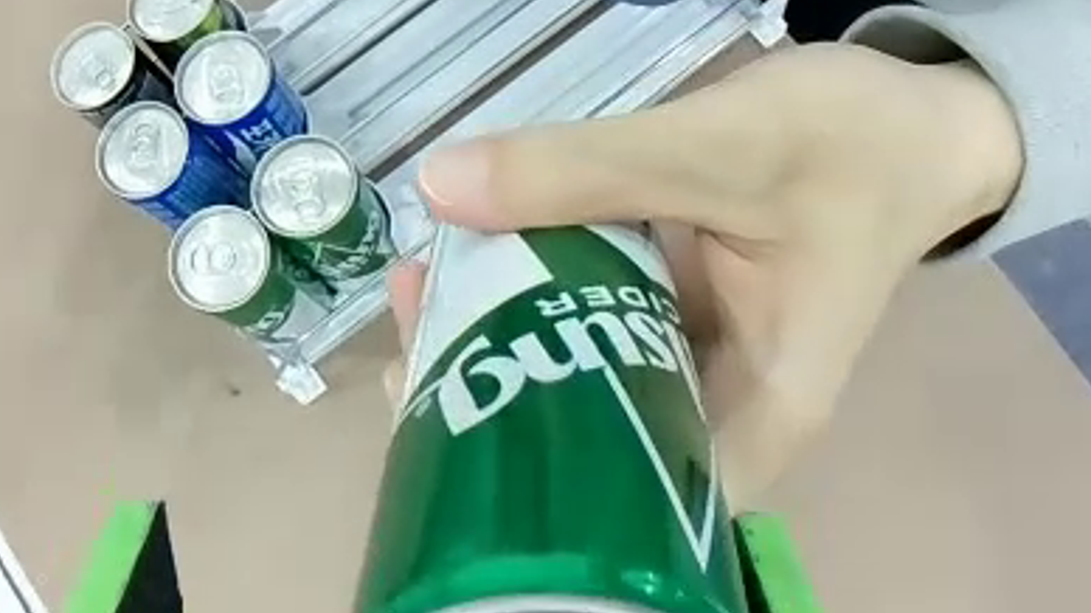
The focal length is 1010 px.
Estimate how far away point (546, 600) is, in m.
0.10
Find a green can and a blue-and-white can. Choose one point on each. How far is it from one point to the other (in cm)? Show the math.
Green can: pixel (226, 268), depth ≈ 47.4 cm
Blue-and-white can: pixel (234, 91), depth ≈ 49.6 cm
Difference across the image ≈ 8.8 cm
Depth difference = 49.6 − 47.4 = 2.2 cm
Straight-line distance = √(difference across the image² + depth difference²) = √(8.8² + 2.2²) = 9.1 cm
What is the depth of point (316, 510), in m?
0.58
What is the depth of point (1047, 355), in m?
0.54
